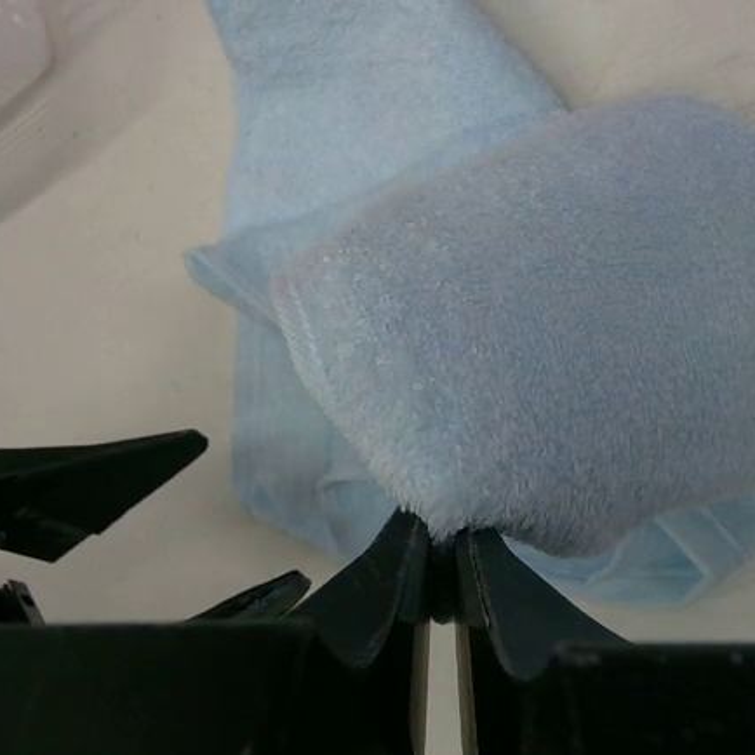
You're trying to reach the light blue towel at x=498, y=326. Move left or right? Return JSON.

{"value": "right"}

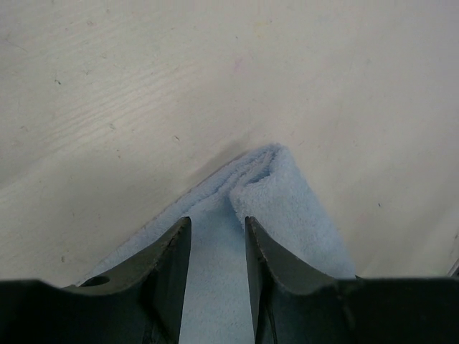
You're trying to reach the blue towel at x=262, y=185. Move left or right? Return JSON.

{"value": "right"}

